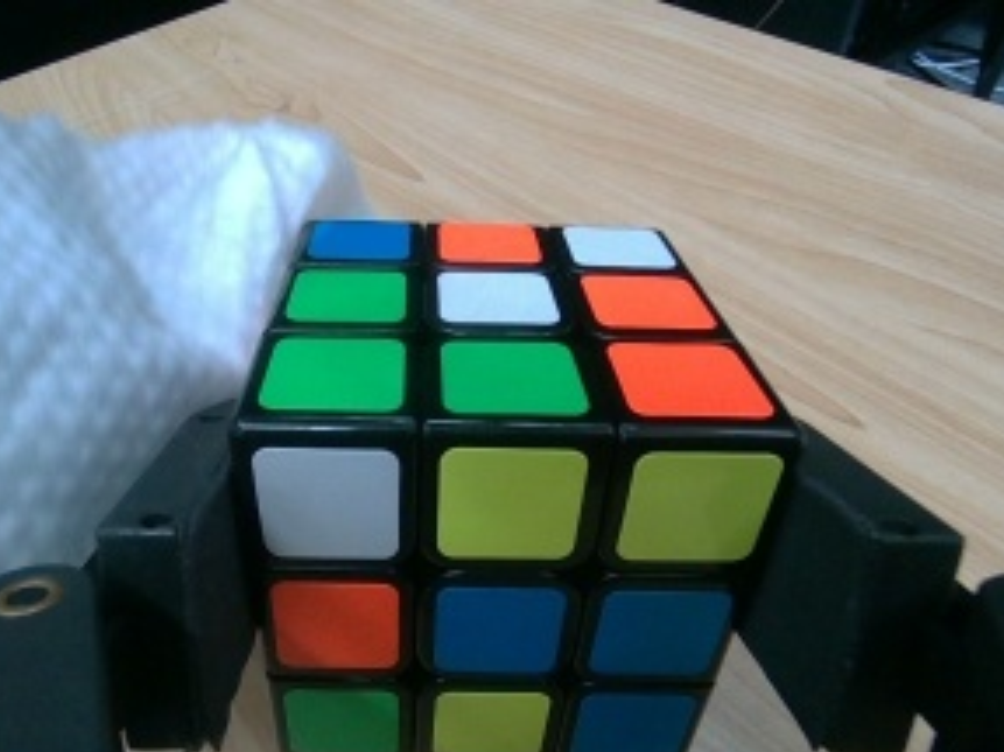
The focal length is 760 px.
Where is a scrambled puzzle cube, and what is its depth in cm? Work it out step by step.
Location: (519, 435)
Edge pixels: (238, 487), (777, 496)
Size in the image = √((777 − 238)² + (496 − 487)²) = 539 px
True size ≈ 5.0 cm
Depth = focal length × true size / size in the image = 760 × 5.0 / 539 = 7.1 cm
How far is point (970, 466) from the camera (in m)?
0.187
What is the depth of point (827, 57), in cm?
33.6
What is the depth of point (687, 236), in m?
0.258
